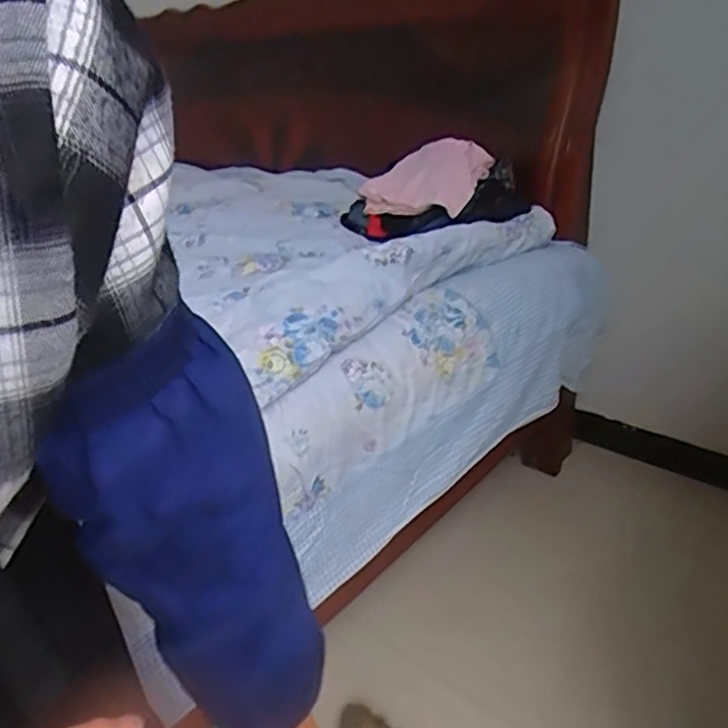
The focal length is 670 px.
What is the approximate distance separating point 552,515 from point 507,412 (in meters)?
0.519

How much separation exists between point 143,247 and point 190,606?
0.730ft

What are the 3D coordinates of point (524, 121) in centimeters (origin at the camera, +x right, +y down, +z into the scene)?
(32.9, -49.5, 136.3)

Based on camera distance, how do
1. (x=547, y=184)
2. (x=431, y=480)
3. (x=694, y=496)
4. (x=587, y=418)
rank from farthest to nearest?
(x=587, y=418) → (x=694, y=496) → (x=547, y=184) → (x=431, y=480)

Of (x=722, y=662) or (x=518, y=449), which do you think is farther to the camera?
(x=518, y=449)

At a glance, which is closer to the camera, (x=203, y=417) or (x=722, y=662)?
(x=203, y=417)

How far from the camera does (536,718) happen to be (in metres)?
1.078

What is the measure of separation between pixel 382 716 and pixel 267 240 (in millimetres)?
864

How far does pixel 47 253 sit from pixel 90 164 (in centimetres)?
2.9

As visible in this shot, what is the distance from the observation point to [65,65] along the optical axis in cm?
18.8

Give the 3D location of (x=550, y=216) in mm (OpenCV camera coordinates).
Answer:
(370, -293, 1325)

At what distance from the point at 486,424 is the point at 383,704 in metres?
0.482

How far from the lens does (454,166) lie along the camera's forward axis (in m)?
1.296

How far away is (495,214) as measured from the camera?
1272 mm

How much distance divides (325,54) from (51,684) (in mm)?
1717

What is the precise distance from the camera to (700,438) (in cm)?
168.0

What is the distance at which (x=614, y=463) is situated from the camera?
1.693 m

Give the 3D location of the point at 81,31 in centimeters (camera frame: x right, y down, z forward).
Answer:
(-8.1, -9.5, 19.0)

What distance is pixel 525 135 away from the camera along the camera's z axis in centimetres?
137.0

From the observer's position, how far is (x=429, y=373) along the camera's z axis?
1.010 meters

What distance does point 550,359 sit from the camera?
1.220 m

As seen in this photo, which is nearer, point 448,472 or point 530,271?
point 448,472

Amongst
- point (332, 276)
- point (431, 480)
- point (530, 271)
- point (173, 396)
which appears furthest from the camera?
point (530, 271)
